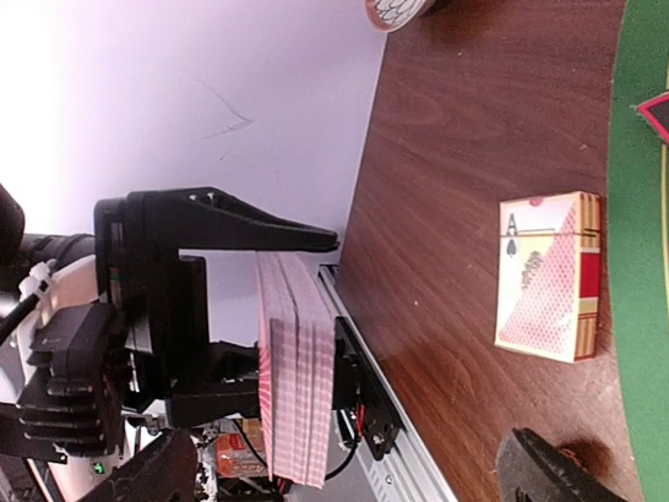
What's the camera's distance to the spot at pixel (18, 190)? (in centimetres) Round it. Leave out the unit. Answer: 47
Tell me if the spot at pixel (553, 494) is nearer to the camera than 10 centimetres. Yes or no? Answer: yes
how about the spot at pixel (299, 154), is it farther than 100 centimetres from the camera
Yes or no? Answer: no
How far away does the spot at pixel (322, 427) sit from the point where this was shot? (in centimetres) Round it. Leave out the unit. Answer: 12
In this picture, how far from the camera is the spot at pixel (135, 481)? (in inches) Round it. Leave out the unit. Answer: 3
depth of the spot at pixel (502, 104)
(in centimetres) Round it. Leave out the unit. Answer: 27
